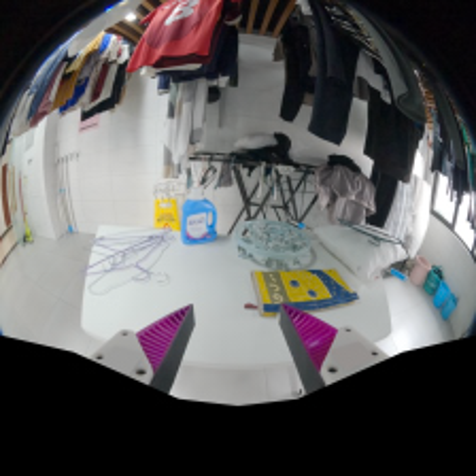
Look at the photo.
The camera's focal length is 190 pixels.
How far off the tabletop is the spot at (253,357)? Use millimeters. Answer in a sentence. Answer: Its height is 0 millimetres.
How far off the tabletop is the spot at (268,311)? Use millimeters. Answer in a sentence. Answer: Its height is 17 millimetres.
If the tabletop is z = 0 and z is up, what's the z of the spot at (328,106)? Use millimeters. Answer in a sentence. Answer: It's 576 millimetres up.
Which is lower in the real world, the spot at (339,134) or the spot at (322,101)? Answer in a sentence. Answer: It's the spot at (339,134).
